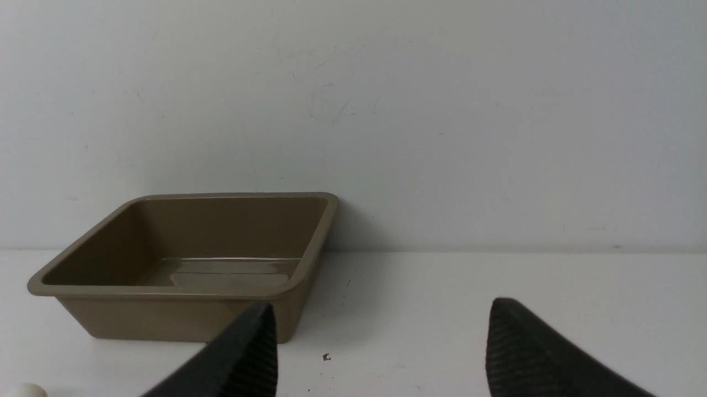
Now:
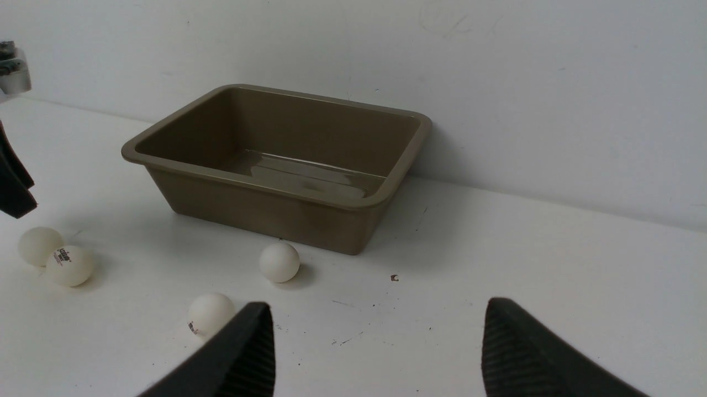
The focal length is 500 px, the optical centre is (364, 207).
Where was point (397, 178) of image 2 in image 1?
[311, 259]
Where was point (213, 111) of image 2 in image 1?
[122, 227]
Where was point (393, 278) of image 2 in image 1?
[325, 357]
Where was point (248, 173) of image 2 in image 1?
[169, 282]
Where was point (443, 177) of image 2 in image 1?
[360, 247]
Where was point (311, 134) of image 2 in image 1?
[226, 231]
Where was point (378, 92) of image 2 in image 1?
[283, 180]
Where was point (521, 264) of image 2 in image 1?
[443, 316]
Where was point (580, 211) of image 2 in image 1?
[488, 255]
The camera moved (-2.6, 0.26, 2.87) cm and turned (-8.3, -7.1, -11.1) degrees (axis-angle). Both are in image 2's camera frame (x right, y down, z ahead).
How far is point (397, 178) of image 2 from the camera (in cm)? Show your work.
Same point in image 1: (311, 259)
Lens distortion: small
With the camera's turn undone = (311, 259) rotated by (8.3, 7.1, 11.1) degrees = (371, 182)
Disparity in x = 371 - 397 = -26 px
Pixels from centre = 371 - 364 = 7 px
Depth = (focal length · move right - pixels from centre · move ahead) / disparity = (500 · (-2.6) - 7 · 2.87) / (-26) = (-1300 - 20.09) / (-26) = -1320.09 / (-26) = 50.8 cm
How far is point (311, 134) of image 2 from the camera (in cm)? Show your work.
Same point in image 1: (226, 231)
Lens distortion: small
With the camera's turn undone = (226, 231) rotated by (8.3, 7.1, 11.1) degrees = (295, 138)
Disparity in x = 295 - 311 = -16 px
Pixels from centre = 295 - 364 = -69 px
Depth = (focal length · move right - pixels from centre · move ahead) / disparity = (500 · (-2.6) - (-69) · 2.87) / (-16) = (-1300 - (-198.03)) / (-16) = -1101.97 / (-16) = 68.9 cm
